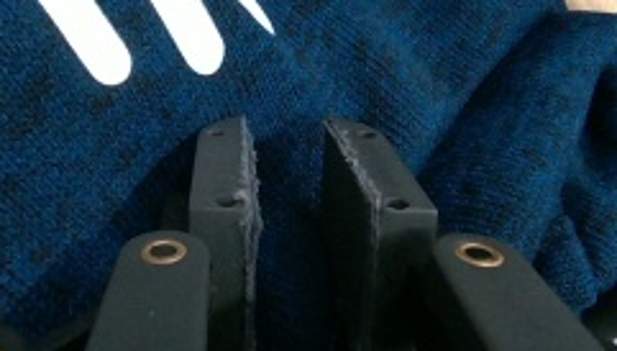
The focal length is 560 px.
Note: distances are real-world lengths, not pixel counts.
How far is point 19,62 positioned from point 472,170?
0.118 meters

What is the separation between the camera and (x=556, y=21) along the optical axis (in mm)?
209

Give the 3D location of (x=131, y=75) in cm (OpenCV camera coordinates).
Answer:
(-3.1, -1.7, 9.4)

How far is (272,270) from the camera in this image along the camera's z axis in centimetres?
10.5

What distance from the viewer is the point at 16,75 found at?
8.0 centimetres

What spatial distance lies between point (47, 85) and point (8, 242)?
0.025 meters

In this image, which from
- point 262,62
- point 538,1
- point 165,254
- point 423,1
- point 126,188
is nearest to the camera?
point 165,254

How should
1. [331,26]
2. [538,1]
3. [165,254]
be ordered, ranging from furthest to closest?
1. [538,1]
2. [331,26]
3. [165,254]

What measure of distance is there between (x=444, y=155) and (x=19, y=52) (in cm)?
12.2

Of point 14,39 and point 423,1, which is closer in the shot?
point 14,39

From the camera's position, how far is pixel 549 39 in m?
0.199

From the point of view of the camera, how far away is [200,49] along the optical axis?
0.109 m

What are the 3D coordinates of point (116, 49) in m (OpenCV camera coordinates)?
(-0.033, -0.022, 0.092)

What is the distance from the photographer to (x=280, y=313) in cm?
10.2

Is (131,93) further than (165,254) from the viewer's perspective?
Yes

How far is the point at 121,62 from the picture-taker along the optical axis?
0.303 ft

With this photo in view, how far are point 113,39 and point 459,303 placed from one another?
68 millimetres

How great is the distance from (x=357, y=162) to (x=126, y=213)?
0.040m

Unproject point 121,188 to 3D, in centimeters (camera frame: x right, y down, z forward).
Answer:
(-3.2, 0.2, 9.3)

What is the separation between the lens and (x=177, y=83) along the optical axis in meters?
0.102

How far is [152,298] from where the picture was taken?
62 millimetres

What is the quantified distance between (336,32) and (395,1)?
0.110 ft
